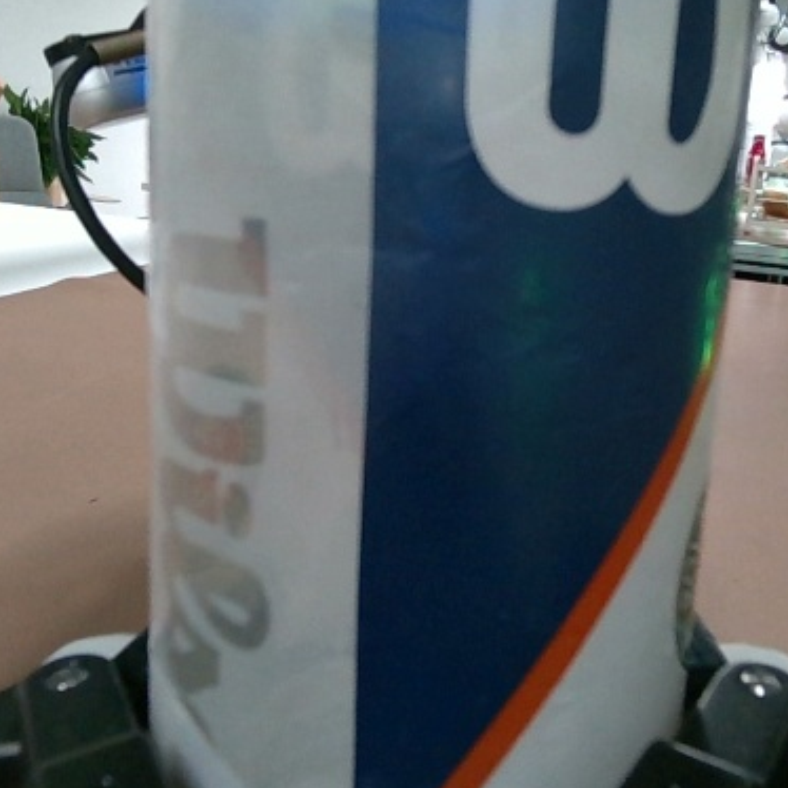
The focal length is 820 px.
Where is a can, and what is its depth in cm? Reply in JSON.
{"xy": [451, 20], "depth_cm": 6.9}
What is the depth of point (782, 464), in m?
0.475
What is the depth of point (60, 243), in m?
1.028
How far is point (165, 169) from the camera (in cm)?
7.9
